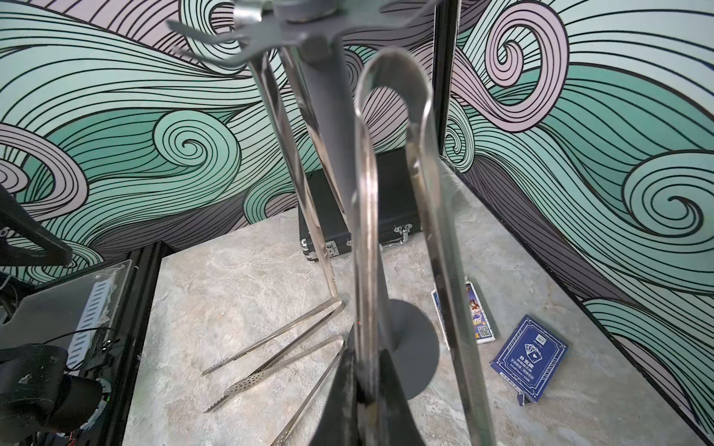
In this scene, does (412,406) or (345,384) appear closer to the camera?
(345,384)

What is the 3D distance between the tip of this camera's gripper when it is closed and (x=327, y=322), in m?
0.372

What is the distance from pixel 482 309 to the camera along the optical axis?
1.332ft

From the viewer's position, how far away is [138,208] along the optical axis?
556 mm

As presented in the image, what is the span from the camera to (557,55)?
0.347m

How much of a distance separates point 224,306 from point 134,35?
0.443 metres

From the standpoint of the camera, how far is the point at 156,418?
386 mm

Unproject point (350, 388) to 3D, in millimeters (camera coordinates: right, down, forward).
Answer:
(-4, 46, 74)

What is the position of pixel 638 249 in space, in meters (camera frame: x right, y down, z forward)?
(0.350, 0.034, 0.318)

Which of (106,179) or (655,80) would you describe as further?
(106,179)

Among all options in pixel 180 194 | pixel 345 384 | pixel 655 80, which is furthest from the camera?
pixel 180 194

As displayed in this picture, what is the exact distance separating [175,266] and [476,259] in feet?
2.133

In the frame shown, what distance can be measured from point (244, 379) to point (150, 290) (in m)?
0.316

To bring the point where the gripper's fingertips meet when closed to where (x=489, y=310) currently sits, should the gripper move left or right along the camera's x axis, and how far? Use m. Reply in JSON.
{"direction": "right", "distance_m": 0.209}

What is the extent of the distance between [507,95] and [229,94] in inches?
20.10

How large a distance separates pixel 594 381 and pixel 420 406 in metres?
0.240

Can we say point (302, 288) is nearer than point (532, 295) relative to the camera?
No

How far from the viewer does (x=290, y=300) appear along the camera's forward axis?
0.479 metres

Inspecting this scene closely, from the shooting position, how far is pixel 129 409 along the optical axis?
0.399 metres

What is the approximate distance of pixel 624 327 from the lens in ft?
1.177

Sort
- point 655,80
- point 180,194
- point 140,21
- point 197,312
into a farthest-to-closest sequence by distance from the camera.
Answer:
1. point 180,194
2. point 197,312
3. point 140,21
4. point 655,80

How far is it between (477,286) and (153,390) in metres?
0.571

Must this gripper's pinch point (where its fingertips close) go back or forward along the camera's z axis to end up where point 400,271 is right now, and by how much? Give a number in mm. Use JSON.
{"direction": "forward", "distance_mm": 388}

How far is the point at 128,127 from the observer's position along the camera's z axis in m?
0.455

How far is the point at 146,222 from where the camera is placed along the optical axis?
0.582 metres

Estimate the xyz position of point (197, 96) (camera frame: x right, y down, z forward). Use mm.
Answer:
(-306, -213, 461)

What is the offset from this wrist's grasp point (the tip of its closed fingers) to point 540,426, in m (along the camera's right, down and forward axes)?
(0.226, 0.196, 0.226)
